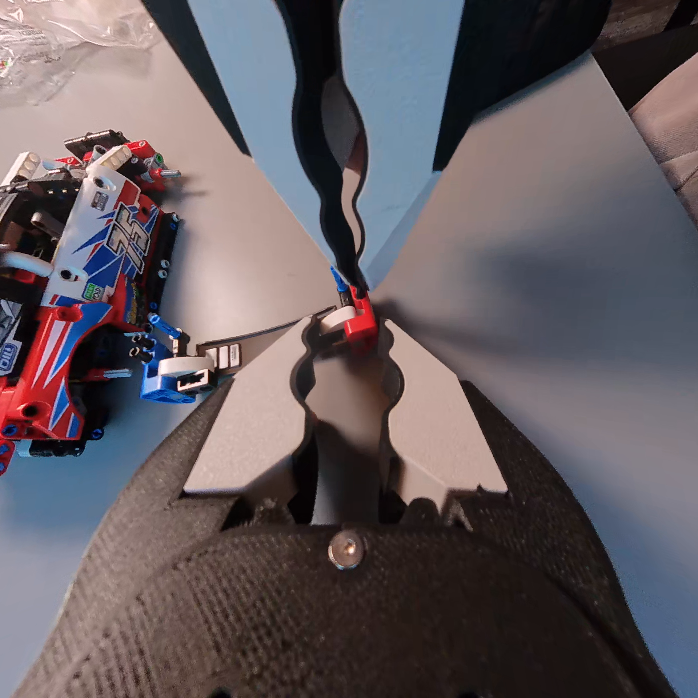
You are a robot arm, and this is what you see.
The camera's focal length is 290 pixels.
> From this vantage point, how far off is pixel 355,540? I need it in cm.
5.2 cm
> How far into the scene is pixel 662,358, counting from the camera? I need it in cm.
12.9 cm
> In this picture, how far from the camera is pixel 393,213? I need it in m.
0.094 m
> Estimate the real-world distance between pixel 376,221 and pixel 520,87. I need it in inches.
7.5 in
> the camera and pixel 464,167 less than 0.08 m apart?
no
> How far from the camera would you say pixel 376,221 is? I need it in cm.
9.8 cm
